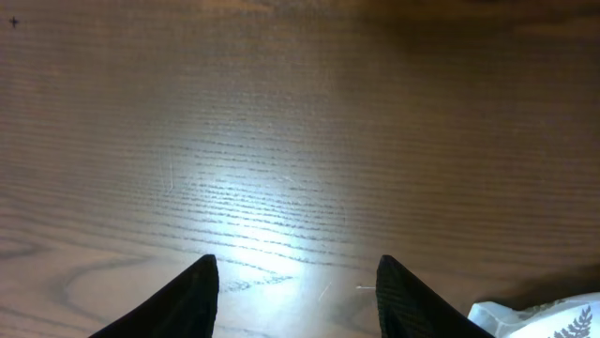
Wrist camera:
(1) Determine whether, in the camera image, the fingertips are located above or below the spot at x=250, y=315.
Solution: above
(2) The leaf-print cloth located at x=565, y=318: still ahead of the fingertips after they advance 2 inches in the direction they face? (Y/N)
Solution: Y
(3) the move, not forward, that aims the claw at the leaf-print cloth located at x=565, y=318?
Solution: 7.1 inches to the right / 4.2 inches down
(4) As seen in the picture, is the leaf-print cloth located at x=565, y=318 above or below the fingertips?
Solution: below
